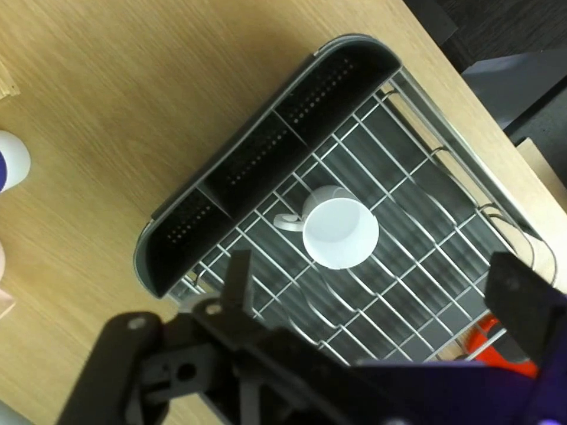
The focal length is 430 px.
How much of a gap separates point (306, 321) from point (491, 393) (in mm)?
481

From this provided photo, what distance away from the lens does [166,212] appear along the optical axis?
1.284 feet

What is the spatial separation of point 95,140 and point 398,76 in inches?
13.67

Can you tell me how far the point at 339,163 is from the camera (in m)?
0.497

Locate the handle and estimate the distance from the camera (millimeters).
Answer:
(283, 222), 432 millimeters

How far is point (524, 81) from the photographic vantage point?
2.907 feet

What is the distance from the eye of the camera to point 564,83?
0.749 meters

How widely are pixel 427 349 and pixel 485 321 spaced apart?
3.24 inches

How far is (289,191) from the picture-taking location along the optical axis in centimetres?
50.4

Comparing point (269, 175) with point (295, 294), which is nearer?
point (269, 175)

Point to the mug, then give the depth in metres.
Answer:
(339, 233), 0.430 metres

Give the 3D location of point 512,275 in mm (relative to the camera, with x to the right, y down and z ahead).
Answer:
(76, 21, 142)

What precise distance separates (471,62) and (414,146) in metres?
0.973

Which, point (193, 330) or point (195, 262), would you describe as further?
point (195, 262)

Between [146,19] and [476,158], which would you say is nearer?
[476,158]

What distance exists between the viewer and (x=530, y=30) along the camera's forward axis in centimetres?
128.0

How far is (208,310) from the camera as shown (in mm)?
114

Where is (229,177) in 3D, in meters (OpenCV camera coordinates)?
(-0.061, -0.040, 0.490)

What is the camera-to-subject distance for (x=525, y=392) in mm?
84
